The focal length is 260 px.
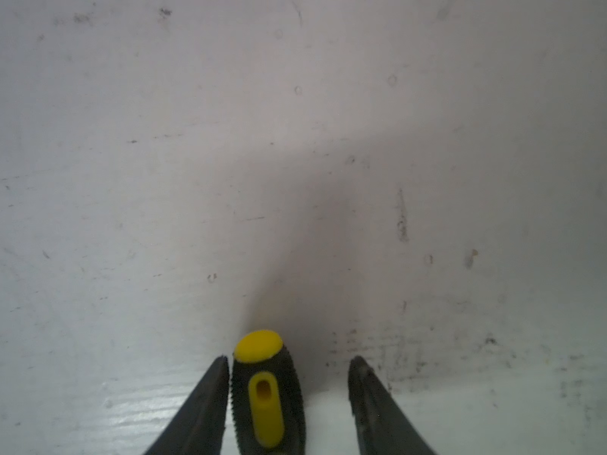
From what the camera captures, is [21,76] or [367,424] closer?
[367,424]

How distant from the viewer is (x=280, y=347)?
3.73 inches

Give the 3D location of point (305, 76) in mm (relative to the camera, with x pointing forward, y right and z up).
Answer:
(106, 1, 59)

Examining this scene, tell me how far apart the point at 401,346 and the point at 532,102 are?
11.2 cm

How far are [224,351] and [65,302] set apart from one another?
69 millimetres

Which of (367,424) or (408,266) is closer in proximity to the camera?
(367,424)

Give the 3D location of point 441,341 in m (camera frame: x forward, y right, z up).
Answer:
(0.113, 0.058, -0.045)

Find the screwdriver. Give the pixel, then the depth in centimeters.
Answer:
[265, 393], 8.7 centimeters

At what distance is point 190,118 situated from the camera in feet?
0.339

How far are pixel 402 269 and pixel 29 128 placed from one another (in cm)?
16.6

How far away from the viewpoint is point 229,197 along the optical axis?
0.105 meters

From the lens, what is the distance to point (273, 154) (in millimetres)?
106

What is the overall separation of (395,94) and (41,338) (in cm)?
17.7

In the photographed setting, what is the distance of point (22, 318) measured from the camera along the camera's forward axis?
10.0 cm

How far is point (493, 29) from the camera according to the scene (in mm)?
111

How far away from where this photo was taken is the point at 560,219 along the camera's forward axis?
114 millimetres

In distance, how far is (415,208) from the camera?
11.0 cm

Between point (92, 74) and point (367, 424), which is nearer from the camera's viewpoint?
point (367, 424)
